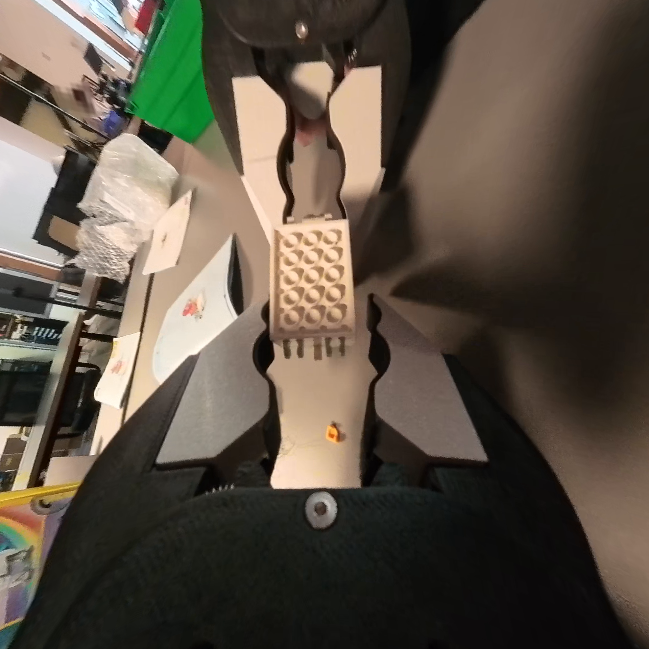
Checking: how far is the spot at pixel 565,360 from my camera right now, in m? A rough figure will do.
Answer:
0.10
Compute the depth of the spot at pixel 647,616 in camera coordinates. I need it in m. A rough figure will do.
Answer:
0.08
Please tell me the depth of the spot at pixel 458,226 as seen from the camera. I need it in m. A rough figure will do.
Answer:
0.14
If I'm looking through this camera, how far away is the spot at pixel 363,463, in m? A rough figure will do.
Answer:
0.14
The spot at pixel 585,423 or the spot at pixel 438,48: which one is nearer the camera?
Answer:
spot at pixel 585,423
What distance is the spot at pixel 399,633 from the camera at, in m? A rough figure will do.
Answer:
0.04
